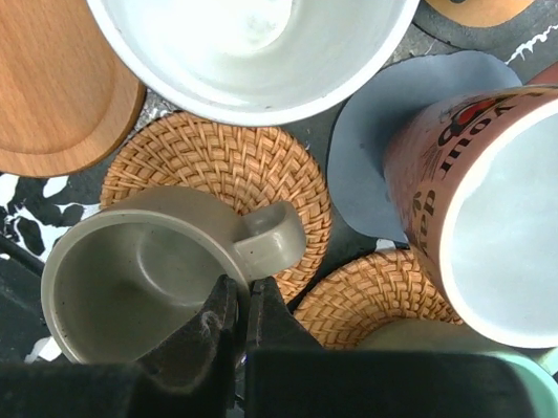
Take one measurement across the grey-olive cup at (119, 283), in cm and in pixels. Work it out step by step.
Actual size ~ 6.9 cm
Edges: (49, 326), (236, 213)
Apparent size = sqrt((236 - 49)**2 + (326 - 213)**2) = 218 px
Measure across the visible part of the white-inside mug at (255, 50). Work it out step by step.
Actual size ~ 5.7 cm
Edges: (114, 50), (393, 50)
Apparent size = 393 - 114 = 279 px
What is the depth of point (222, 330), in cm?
9.5
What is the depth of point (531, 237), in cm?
15.9
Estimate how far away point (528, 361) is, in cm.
15.7
